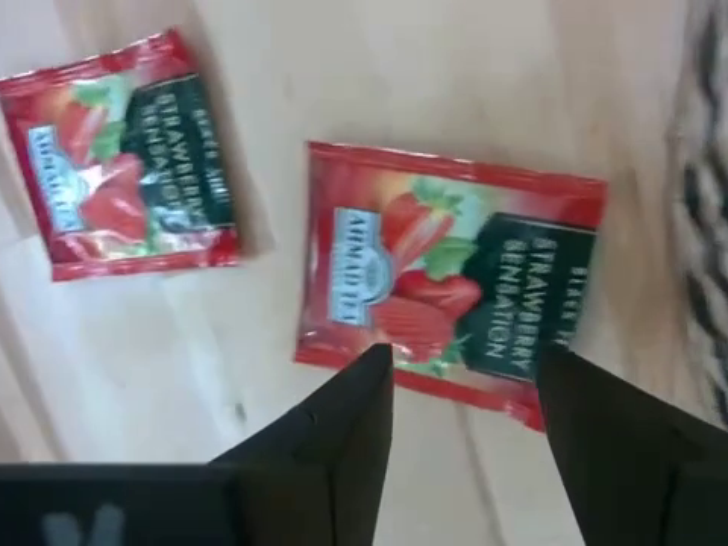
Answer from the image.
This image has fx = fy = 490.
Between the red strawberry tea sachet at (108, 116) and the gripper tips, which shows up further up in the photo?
The red strawberry tea sachet at (108, 116).
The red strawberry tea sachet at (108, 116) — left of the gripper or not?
Yes.
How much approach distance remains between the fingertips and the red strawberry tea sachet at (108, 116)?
55 mm.
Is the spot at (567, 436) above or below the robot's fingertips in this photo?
Below.
